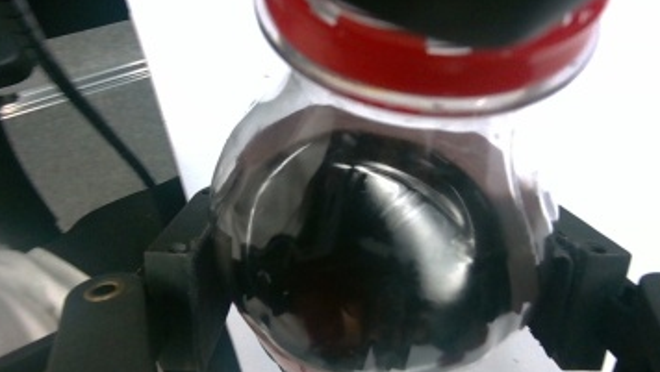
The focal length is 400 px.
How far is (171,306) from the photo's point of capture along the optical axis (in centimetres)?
7.9

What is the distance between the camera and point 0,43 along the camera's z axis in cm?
29.8

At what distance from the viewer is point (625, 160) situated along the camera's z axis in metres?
0.262

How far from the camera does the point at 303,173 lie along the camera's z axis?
76 millimetres

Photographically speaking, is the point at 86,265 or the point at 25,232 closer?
the point at 86,265

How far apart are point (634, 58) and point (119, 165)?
97.2 cm

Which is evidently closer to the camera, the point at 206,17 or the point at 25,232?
the point at 206,17

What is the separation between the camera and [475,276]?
0.249ft

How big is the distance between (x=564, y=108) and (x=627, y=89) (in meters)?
0.053

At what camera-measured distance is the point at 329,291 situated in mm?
77

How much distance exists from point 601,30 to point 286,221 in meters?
0.363

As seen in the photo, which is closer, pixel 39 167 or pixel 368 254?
pixel 368 254

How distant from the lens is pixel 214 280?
0.087 meters

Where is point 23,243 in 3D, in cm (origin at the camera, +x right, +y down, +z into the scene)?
(-37.1, 7.0, 48.2)

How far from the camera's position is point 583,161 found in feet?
0.860

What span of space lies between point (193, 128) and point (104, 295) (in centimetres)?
23.3

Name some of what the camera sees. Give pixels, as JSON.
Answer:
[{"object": "small clear bottle", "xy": [371, 239]}]

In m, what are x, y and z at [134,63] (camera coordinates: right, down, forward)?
(-0.565, -0.354, 1.154)
